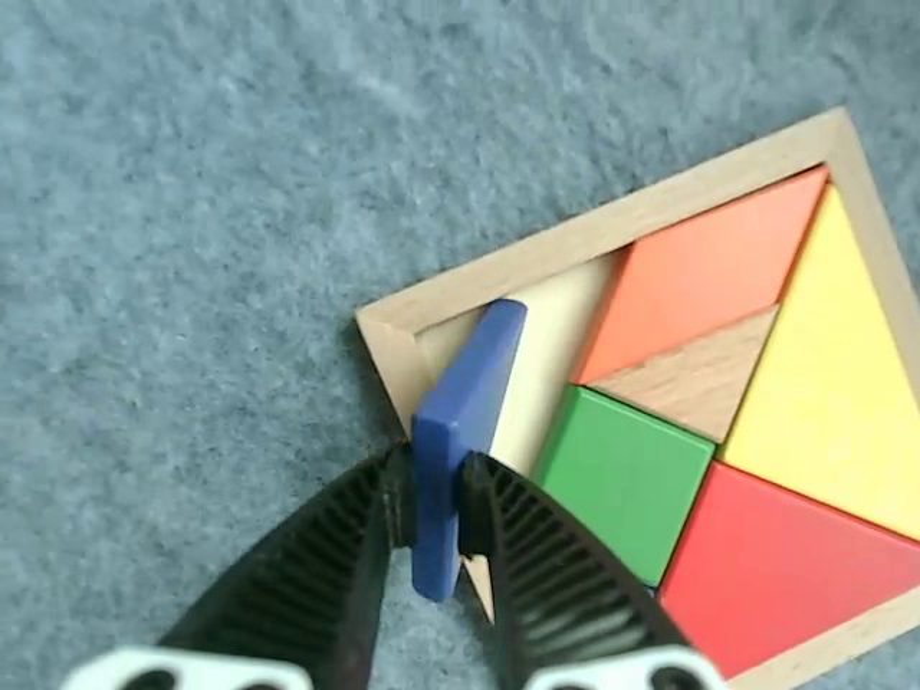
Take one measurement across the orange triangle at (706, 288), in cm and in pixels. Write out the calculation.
Actual span ≈ 2.6 cm
Edges: (680, 223), (723, 328)
Span in the image = √((723 - 680)² + (328 - 223)²) = 113 px
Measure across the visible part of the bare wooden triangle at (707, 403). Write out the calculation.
Actual span ≈ 2.4 cm
Edges: (682, 345), (723, 441)
Span in the image = √((723 - 682)² + (441 - 345)²) = 104 px
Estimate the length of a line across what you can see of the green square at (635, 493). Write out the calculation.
Actual span ≈ 3.5 cm
Edges: (542, 454), (686, 515)
Span in the image = √((686 - 542)² + (515 - 454)²) = 156 px
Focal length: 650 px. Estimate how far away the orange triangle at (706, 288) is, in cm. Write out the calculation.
Distance = focal length × actual span / span in the image = 650 × 2.6 / 113 = 15.0 cm
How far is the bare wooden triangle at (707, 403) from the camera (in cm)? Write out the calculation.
Distance = focal length × actual span / span in the image = 650 × 2.4 / 104 = 15.0 cm
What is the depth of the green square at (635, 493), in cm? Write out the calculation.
Distance = focal length × actual span / span in the image = 650 × 3.5 / 156 = 14.6 cm
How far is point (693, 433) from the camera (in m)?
0.147
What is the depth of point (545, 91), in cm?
15.0
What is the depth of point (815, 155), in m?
0.148
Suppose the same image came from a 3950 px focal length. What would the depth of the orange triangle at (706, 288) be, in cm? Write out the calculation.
Distance = focal length × actual span / span in the image = 3950 × 2.6 / 113 = 90.9 cm
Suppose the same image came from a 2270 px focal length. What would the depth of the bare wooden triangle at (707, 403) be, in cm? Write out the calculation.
Distance = focal length × actual span / span in the image = 2270 × 2.4 / 104 = 52.4 cm
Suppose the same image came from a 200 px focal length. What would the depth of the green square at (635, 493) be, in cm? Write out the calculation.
Distance = focal length × actual span / span in the image = 200 × 3.5 / 156 = 4.5 cm
